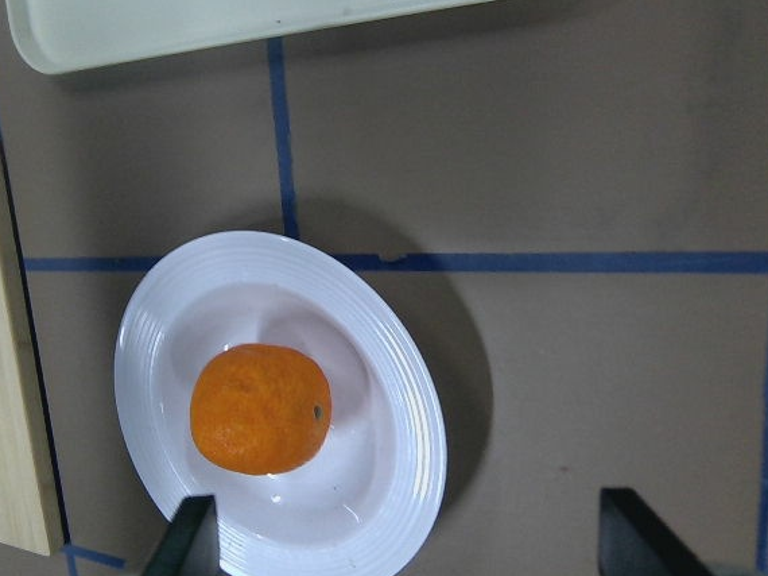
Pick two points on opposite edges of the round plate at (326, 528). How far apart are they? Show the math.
Actual size ≈ 22.2 cm
Edge pixels: (144, 277), (417, 551)
Apparent size = √((417 - 144)² + (551 - 277)²) = 387 px
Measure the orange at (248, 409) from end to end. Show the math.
Actual size ≈ 7.5 cm
Edge pixels: (190, 409), (330, 409)
Apparent size = 330 - 190 = 140 px
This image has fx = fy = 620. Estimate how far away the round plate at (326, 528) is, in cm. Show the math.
Depth = focal length · actual size / apparent size = 620 · 22.2 / 387 = 35.6 cm
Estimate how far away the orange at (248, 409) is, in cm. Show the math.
Depth = focal length · actual size / apparent size = 620 · 7.5 / 140 = 33.2 cm
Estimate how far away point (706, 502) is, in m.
0.301
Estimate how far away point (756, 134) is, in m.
0.265
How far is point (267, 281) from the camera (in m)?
0.346
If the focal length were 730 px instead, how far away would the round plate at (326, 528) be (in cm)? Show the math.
Depth = focal length · actual size / apparent size = 730 · 22.2 / 387 = 41.9 cm
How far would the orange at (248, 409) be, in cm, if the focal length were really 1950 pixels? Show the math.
Depth = focal length · actual size / apparent size = 1950 · 7.5 / 140 = 104.5 cm
